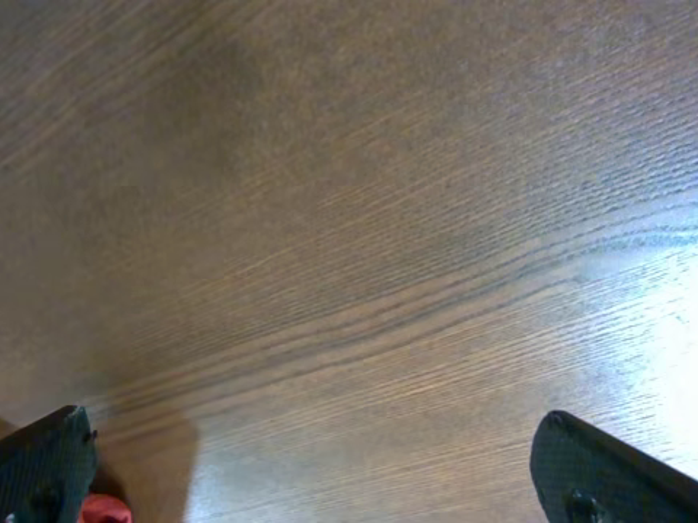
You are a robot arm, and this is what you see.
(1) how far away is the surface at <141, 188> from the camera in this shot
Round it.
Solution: About 9in.
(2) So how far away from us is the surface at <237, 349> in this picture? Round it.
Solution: Somewhere near 10in.
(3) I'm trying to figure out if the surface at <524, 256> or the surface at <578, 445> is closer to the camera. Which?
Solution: The surface at <578, 445>.
